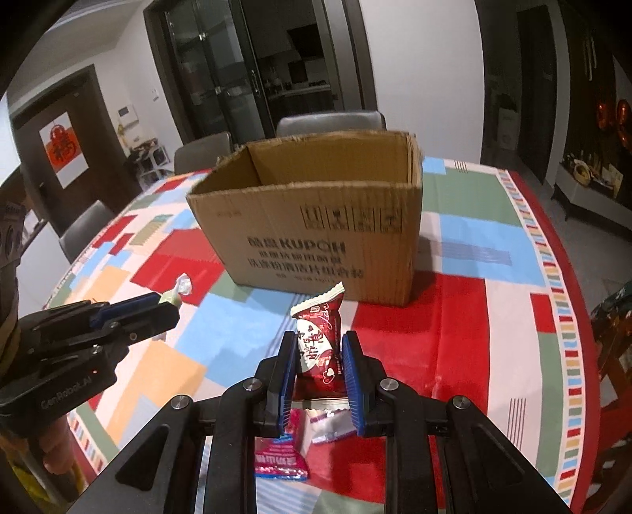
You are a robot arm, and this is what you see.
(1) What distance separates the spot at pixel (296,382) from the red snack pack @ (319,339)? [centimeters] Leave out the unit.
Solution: 2.3
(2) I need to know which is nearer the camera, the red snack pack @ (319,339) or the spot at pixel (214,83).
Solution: red snack pack @ (319,339)
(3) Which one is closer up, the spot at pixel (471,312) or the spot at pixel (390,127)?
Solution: spot at pixel (471,312)
